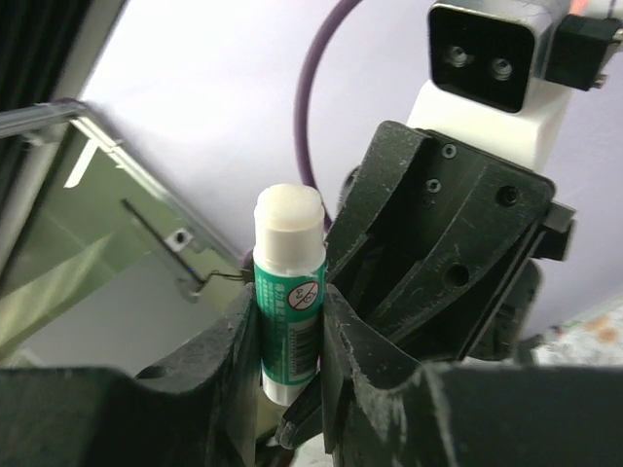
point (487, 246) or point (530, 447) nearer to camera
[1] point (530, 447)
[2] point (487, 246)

1

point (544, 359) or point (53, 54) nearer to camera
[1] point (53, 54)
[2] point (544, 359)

2

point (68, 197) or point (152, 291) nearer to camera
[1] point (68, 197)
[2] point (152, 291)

2

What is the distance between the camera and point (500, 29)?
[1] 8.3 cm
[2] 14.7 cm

2

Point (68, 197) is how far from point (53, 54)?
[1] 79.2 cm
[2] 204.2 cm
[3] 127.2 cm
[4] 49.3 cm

3

